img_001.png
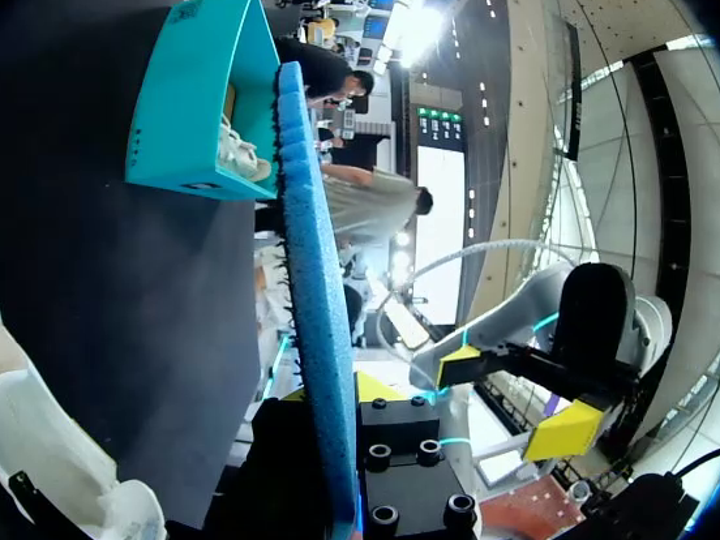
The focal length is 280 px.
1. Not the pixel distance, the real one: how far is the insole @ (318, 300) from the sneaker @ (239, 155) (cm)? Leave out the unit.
44.9
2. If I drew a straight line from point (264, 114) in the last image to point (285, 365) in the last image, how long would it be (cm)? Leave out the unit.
466.4
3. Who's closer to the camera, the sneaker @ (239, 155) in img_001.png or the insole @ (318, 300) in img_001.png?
insole
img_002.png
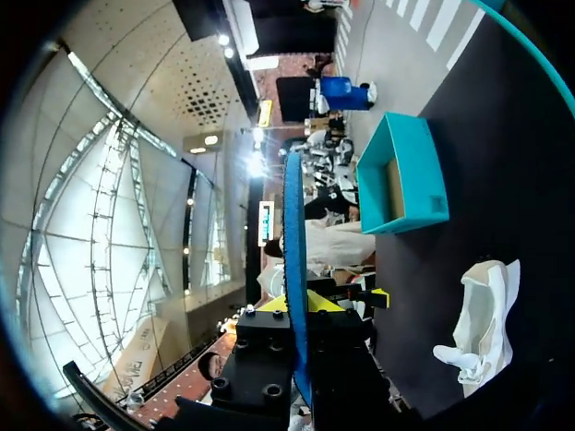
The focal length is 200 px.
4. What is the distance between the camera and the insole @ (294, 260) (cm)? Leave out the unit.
8.2
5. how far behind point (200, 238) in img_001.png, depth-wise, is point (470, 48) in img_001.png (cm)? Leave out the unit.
444.9
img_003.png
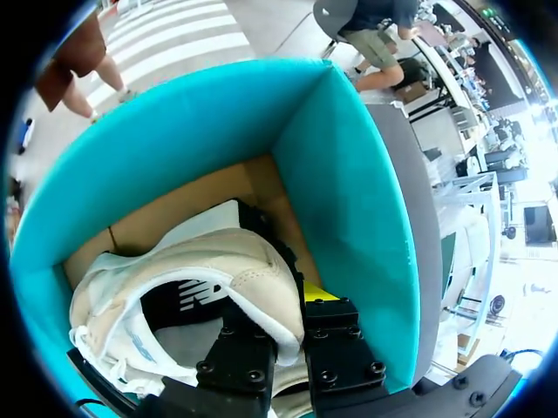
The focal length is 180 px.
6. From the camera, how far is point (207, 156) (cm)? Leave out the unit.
12.7
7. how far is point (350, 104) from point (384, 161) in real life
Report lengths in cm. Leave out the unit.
3.2
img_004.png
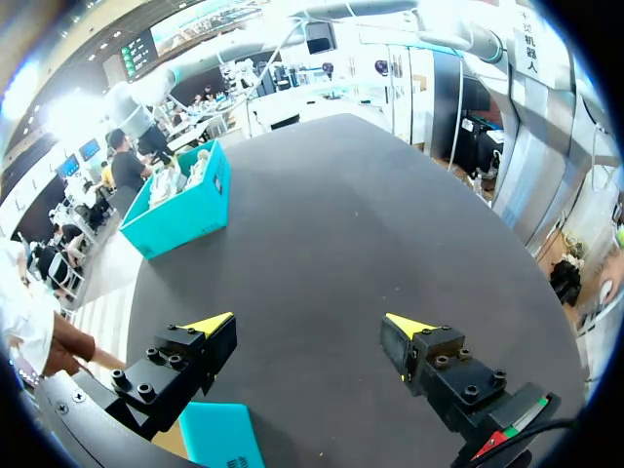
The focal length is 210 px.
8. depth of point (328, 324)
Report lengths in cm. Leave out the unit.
29.8
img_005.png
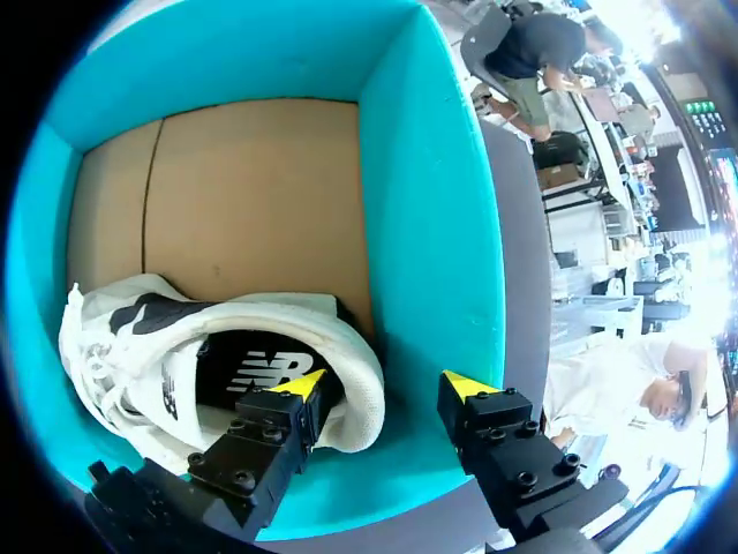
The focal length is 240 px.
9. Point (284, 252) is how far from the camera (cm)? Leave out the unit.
18.1
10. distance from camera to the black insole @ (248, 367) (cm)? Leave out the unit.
13.3
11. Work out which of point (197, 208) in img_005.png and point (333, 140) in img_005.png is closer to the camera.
point (197, 208) in img_005.png
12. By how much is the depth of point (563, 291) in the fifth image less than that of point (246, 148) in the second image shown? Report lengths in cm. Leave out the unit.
474.0
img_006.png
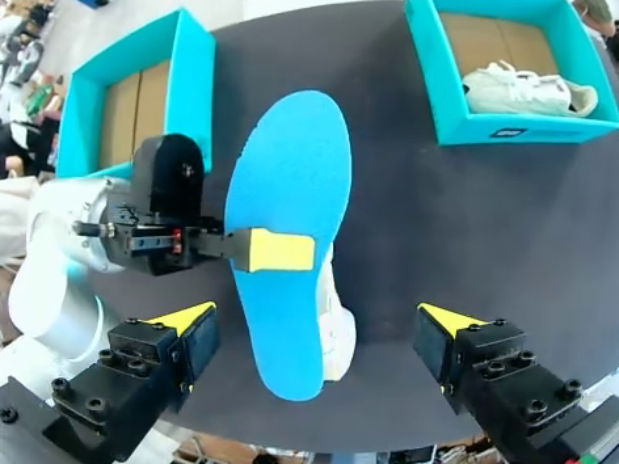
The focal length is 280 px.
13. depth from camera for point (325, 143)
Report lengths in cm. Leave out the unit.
18.6
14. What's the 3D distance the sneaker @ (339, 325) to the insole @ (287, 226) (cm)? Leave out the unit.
23.5
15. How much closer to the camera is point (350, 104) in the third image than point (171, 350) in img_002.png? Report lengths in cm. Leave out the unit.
349.2
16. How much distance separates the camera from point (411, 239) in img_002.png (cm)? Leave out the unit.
55.7
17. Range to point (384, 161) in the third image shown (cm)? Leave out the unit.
7.5
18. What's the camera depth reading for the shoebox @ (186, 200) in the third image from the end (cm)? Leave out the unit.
40.8
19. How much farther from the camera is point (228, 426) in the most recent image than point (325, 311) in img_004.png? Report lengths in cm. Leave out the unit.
21.6
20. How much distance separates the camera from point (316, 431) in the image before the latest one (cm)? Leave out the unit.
8.6
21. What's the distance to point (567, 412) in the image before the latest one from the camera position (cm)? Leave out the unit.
60.7
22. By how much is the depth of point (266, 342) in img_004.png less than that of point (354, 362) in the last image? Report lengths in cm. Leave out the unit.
17.1
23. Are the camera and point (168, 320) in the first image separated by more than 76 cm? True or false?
False.
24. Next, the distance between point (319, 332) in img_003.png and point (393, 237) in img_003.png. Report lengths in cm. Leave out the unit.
6.0
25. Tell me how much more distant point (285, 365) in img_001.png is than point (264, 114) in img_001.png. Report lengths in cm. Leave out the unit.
402.2
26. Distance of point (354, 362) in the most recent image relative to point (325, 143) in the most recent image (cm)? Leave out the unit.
41.5
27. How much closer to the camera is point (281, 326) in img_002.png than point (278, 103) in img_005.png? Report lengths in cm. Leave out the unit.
9.6
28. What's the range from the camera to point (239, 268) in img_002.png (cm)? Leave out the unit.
730.8
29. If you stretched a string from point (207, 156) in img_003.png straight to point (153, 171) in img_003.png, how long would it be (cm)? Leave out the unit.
4.5
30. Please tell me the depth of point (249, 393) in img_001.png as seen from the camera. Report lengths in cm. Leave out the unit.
79.6
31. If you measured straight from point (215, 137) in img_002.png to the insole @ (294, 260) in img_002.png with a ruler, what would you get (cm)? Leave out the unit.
707.2
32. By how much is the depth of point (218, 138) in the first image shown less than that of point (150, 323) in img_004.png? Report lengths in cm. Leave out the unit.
9.6
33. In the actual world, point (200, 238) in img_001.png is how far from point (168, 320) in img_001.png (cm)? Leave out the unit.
18.8
